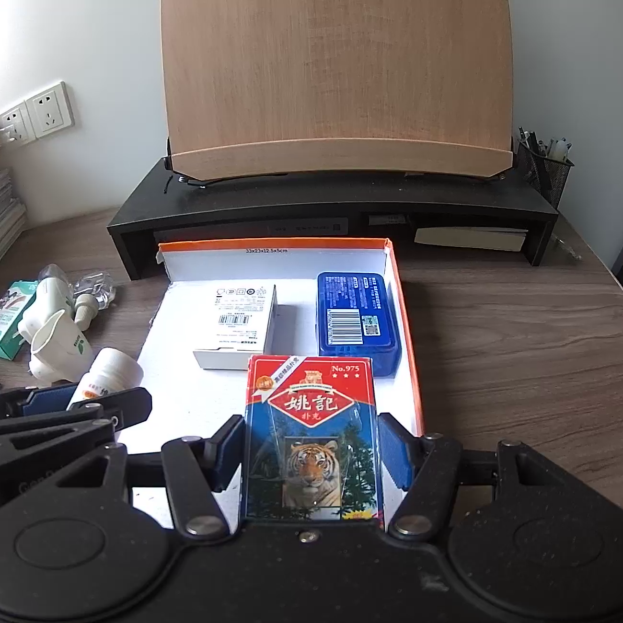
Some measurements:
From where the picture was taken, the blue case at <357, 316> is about 27.7 centimetres away.
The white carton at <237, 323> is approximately 6.0 centimetres in width.
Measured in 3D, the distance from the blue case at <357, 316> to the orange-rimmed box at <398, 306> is 3.3 centimetres.
